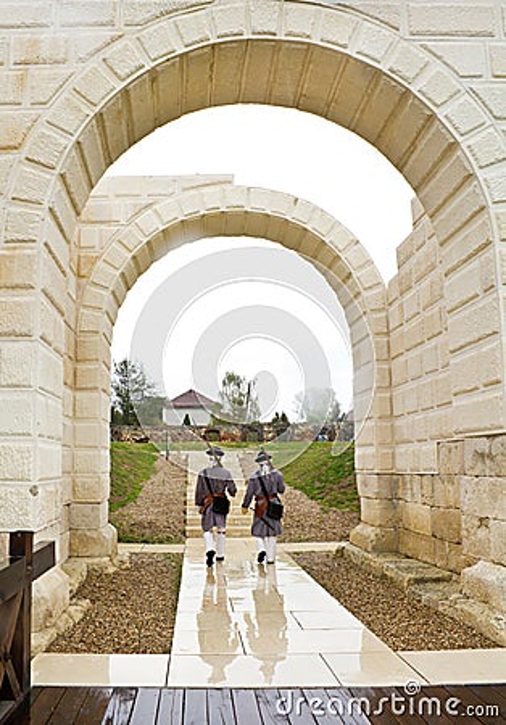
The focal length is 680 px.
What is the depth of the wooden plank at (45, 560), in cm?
364.5
